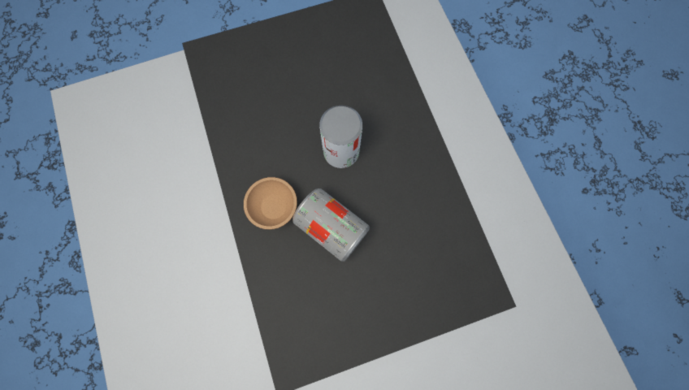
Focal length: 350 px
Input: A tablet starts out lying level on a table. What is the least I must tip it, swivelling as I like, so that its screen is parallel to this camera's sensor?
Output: 14 degrees.
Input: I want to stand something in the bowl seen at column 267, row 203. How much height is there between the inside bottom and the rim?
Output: 1.2 in.
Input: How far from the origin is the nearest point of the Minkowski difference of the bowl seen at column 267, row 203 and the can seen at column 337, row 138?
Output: 3.2 in.
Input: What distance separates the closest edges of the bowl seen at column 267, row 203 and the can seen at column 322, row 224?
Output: 0.2 in.
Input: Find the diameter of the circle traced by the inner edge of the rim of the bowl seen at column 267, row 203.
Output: 3.2 in.
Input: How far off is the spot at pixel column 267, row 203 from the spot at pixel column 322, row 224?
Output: 5.2 in.
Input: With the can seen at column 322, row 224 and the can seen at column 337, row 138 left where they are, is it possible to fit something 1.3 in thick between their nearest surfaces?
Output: Yes.
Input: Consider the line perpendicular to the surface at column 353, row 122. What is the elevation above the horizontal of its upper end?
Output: 90 degrees.
